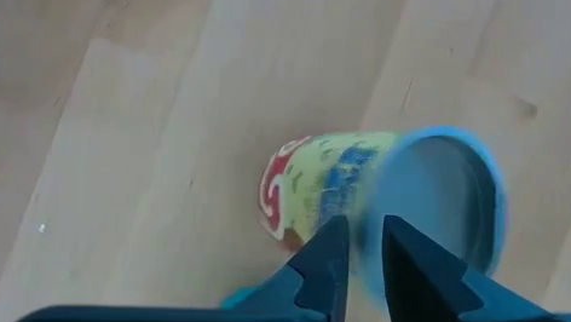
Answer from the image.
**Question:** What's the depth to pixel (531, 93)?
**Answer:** 0.212 metres

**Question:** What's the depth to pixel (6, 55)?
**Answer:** 0.199 metres

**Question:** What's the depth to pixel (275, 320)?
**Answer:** 0.035 metres

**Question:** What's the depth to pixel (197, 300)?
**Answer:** 0.208 metres

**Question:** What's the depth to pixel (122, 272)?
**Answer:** 0.205 metres

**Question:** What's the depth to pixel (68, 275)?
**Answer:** 0.204 metres

